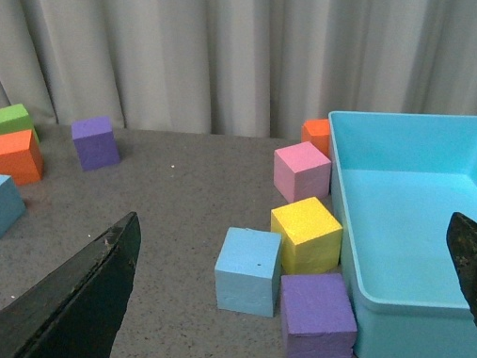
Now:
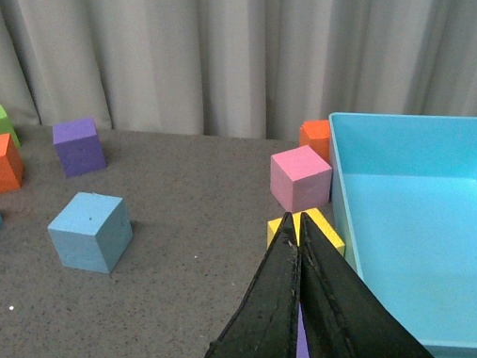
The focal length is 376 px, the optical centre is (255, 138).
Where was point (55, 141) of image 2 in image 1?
[73, 137]
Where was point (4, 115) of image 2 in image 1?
[25, 113]
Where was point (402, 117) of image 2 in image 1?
[398, 115]
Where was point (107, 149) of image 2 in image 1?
[121, 145]
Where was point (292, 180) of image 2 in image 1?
[294, 172]
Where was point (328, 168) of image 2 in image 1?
[328, 161]
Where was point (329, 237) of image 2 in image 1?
[328, 222]
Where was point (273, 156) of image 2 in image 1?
[276, 151]
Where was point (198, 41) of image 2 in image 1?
[207, 45]
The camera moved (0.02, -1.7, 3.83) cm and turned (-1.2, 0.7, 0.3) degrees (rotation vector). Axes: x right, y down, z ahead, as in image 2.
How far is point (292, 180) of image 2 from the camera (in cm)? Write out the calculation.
In image 1: (294, 172)
Lens distortion: small
Without the rotation = (294, 172) rotated by (1.2, -0.7, -0.3) degrees = (289, 164)
Shift in y = 164 - 180 = -16 px
Pixels from centre = 164 - 138 = 26 px
Depth = (focal length * move down - pixels from centre * move ahead) / shift = (376 * (-1.7) - 26 * 3.83) / (-16) = (-639.2 - 99.58) / (-16) = -738.78 / (-16) = 46.2 cm
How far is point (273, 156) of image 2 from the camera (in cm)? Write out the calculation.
In image 1: (276, 151)
Lens distortion: small
Without the rotation = (276, 151) rotated by (1.2, -0.7, -0.3) degrees = (271, 143)
Shift in y = 143 - 156 = -13 px
Pixels from centre = 143 - 138 = 5 px
Depth = (focal length * move down - pixels from centre * move ahead) / shift = (376 * (-1.7) - 5 * 3.83) / (-13) = (-639.2 - 19.15) / (-13) = -658.35 / (-13) = 50.6 cm
